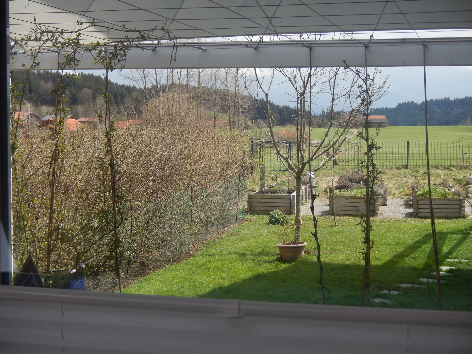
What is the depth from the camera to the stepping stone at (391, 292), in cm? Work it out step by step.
Edges: (379, 292), (400, 292)
Real span across the line of sight ~ 27.7 cm
Span in the image = 400 - 379 = 21 px
Focal length ~ 820 px
Distance = focal length * real span / span in the image = 820 * 27.7 / 21 = 1081.6 cm
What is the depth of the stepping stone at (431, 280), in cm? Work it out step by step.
Edges: (419, 279), (443, 282)
Real span across the line of sight ~ 34.8 cm
Span in the image = sqrt((443 - 419)**2 + (282 - 279)**2) = 24 px
Distance = focal length * real span / span in the image = 820 * 34.8 / 24 = 1189.0 cm
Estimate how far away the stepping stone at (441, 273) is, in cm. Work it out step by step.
Edges: (432, 273), (451, 273)
Real span across the line of sight ~ 27.3 cm
Span in the image = 451 - 432 = 19 px
Distance = focal length * real span / span in the image = 820 * 27.3 / 19 = 1178.2 cm
